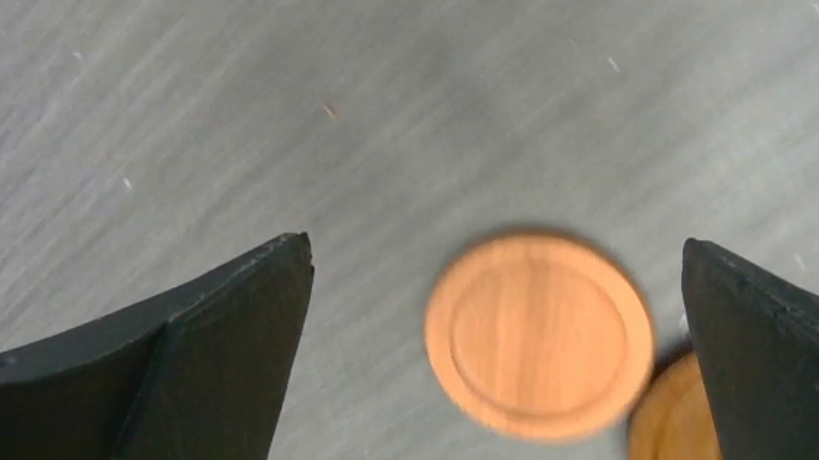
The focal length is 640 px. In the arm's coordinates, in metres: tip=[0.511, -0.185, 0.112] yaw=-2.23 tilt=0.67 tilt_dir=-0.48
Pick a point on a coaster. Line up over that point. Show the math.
Coaster: at (538, 325)
Where the gripper would land: (532, 170)
Error right in the picture: about 0.003 m
Error up in the picture: about -0.061 m
Picture right, in the arm's axes = (cos(yaw), sin(yaw)) = (cos(-2.23), sin(-2.23)) = (-0.612, -0.790)
Picture up, in the arm's axes = (-sin(yaw), cos(yaw)) = (0.790, -0.612)
Move = error right * picture right + error up * picture up = 0.003 * (-0.612, -0.790) + (-0.061) * (0.790, -0.612) = (-0.050, 0.035) m
New position = tip + move = (0.511, -0.185) + (-0.050, 0.035) = (0.461, -0.150) m
Distance to move = sqrt((-0.050)^2 + 0.035^2) = 0.061 m
Lined up to begin with (within 0.02 m)? 0.061 >= 0.02, so no
